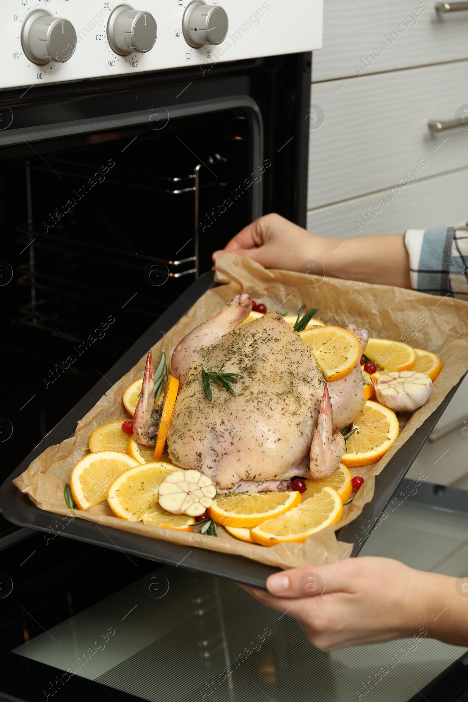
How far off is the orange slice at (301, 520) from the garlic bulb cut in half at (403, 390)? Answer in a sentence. As the crow flies, the garlic bulb cut in half at (403, 390) to the orange slice at (301, 520) is 8 inches.
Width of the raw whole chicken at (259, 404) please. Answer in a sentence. The width of the raw whole chicken at (259, 404) is 7 inches.
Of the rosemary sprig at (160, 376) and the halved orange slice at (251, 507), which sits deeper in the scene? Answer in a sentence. Of the rosemary sprig at (160, 376) and the halved orange slice at (251, 507), the more remote from the camera is the rosemary sprig.
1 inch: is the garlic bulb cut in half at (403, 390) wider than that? yep
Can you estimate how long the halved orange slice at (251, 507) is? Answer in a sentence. End to end, the halved orange slice at (251, 507) spans about 3 inches.
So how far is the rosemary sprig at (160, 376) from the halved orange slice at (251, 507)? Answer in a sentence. Going straight from the rosemary sprig at (160, 376) to the halved orange slice at (251, 507) covers 8 inches.
